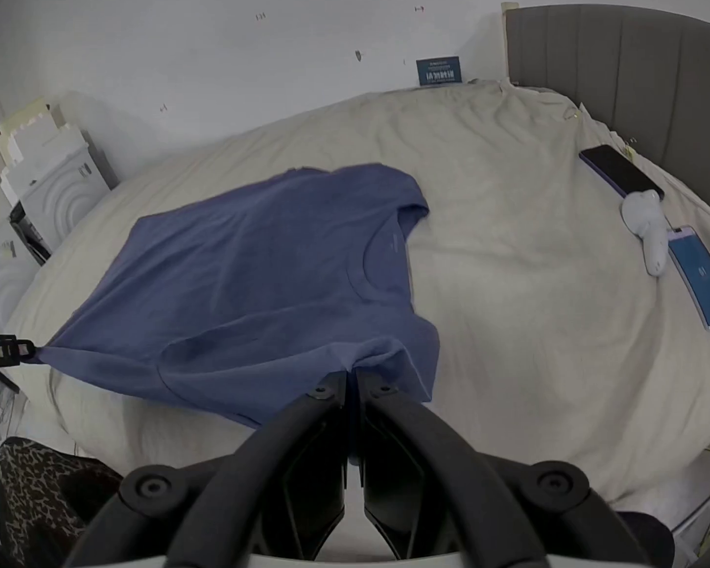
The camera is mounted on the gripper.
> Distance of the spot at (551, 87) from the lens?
about 0.504 meters
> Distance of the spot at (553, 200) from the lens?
about 0.302 meters
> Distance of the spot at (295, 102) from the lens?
about 0.991 meters
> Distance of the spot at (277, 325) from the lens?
about 0.275 meters
